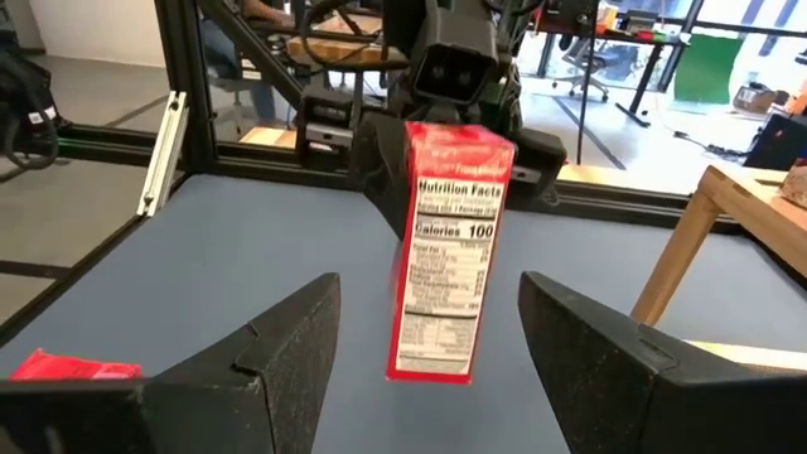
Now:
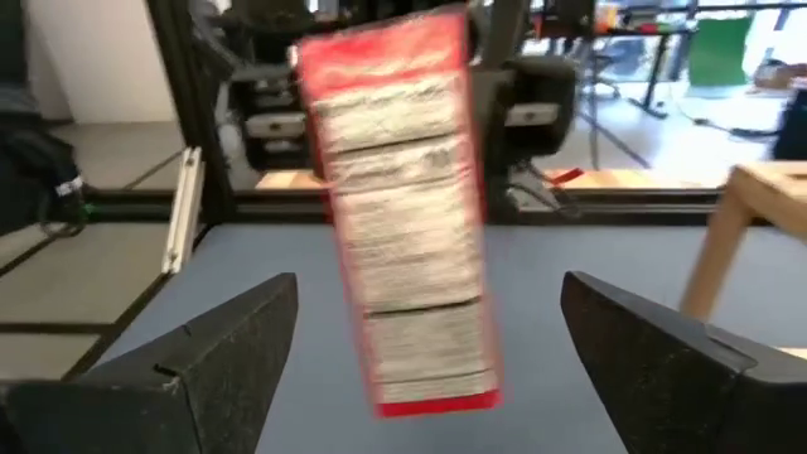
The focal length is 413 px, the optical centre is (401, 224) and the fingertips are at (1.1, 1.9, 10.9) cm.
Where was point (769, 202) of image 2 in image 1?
[736, 202]
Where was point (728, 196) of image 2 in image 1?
[699, 195]
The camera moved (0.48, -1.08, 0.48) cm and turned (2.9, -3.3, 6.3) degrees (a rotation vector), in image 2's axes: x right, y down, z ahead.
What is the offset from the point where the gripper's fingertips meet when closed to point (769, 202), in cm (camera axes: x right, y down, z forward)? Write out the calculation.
Same point in image 1: (736, 202)
Lens distortion: small
Corrected for the turn = (736, 202) rotated by (-2.9, 3.3, -6.3) degrees = (772, 183)
Parallax in y = 183 - 202 = -19 px
Pixels from centre = 183 - 224 = -41 px
Depth = (focal length * move down - pixels from centre * move ahead) / parallax = (413 * (-1.08) - (-41) * 0.48) / (-19) = (-446.04 - (-19.68)) / (-19) = -426.36 / (-19) = 22.4 cm
Right of the camera ≈ 20.3 cm
Down from the camera ≈ -1.2 cm
Offset = (right, down, depth) - fingertips = (20.3, -1.2, 22.4) - (1.1, 1.9, 10.9) = (19.2, -3.1, 11.5) cm
Would the fingertips close on that exact spot? no
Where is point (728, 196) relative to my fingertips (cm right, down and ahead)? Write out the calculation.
Same point in image 1: (699, 195)
Lens distortion: small
Corrected for the turn = (699, 195) rotated by (-2.9, 3.3, -6.3) degrees = (731, 180)
Parallax in y = 180 - 196 = -16 px
Pixels from centre = 180 - 224 = -44 px
Depth = (focal length * move down - pixels from centre * move ahead) / parallax = (413 * (-1.08) - (-44) * 0.48) / (-16) = (-446.04 - (-21.12)) / (-16) = -424.92 / (-16) = 26.6 cm
Right of the camera ≈ 21.4 cm
Down from the camera ≈ -1.9 cm
Offset = (right, down, depth) - fingertips = (21.4, -1.9, 26.6) - (1.1, 1.9, 10.9) = (20.3, -3.8, 15.7) cm
Would the fingertips close on that exact spot? no
